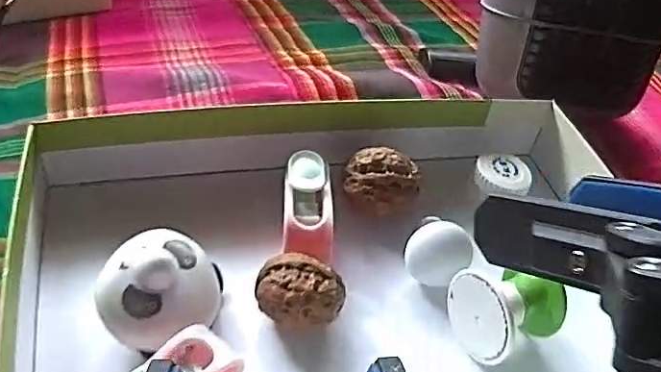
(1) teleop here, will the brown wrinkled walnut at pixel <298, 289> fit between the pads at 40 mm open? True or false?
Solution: true
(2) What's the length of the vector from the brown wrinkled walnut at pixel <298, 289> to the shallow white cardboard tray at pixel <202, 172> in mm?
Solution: 86 mm
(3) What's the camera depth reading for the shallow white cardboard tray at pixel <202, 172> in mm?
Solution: 252 mm
